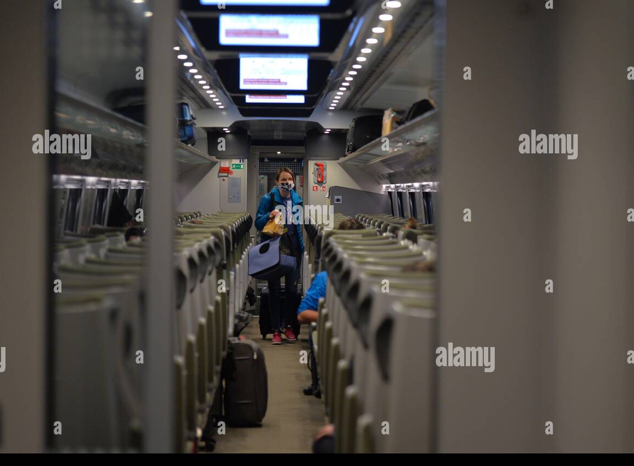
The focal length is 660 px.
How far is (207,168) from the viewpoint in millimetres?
13149

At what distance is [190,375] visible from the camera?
3.28 m

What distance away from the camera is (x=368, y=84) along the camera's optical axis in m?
8.27

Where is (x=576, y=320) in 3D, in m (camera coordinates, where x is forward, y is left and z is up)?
(2.19, -0.86, -0.29)

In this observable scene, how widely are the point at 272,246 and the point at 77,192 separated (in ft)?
17.7

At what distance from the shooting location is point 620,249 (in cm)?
220

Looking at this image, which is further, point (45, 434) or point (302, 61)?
point (302, 61)

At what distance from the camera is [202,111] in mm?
11850

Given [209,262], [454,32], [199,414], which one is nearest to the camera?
[454,32]

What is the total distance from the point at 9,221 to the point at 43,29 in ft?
2.13

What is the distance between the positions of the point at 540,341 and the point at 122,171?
1.74 m

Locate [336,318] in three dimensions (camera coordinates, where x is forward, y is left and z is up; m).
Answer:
(4.04, -0.12, -0.53)

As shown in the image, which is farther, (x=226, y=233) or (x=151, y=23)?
(x=226, y=233)

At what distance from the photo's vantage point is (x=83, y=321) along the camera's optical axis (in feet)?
5.74

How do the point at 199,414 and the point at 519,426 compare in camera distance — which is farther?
the point at 199,414

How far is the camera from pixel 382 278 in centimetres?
255

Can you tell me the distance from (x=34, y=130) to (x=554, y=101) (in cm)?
172

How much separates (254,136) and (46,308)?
12.2m

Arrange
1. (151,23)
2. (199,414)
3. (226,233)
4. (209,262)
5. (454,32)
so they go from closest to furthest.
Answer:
1. (151,23)
2. (454,32)
3. (199,414)
4. (209,262)
5. (226,233)

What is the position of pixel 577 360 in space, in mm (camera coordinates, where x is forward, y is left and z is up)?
(2198, -867, -425)

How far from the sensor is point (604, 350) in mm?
2218

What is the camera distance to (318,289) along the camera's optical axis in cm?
520

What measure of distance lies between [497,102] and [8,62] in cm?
161
